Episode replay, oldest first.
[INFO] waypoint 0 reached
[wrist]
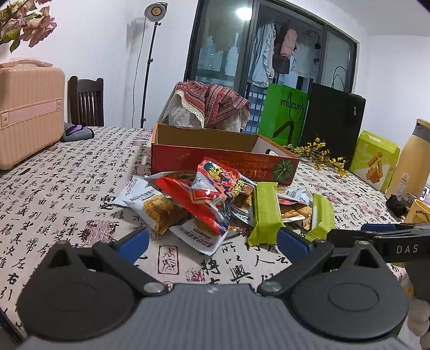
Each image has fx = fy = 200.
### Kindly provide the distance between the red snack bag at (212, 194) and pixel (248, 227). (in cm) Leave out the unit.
9.8

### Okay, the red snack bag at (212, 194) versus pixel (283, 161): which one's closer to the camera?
red snack bag at (212, 194)

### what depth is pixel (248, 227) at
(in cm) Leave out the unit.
28.8

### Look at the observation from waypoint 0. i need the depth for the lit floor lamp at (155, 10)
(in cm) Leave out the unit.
122.8

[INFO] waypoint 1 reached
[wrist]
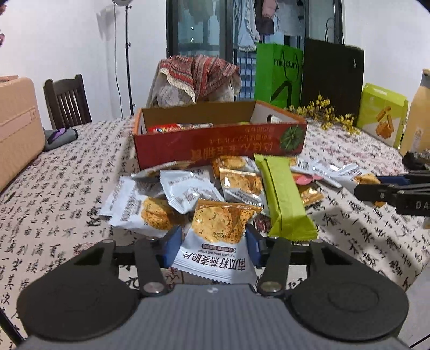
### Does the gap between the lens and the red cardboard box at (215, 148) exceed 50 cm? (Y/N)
N

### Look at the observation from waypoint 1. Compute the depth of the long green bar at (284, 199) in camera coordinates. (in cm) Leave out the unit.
21.8

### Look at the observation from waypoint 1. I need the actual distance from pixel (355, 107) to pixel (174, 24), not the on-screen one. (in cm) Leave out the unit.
184.5

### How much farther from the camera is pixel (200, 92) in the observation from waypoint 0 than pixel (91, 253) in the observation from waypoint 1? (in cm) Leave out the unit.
122.3

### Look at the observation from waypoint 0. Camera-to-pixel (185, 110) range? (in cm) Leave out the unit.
125.4

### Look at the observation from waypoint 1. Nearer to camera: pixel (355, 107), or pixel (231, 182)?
pixel (231, 182)

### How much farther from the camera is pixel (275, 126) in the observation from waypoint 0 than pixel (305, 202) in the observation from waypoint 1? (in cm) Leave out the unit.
50.2

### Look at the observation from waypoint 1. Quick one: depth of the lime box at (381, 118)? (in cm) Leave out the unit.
51.7

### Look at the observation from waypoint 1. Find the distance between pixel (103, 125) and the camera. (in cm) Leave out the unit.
61.6

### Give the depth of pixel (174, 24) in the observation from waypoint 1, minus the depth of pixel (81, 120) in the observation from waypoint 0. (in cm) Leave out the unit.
67.6

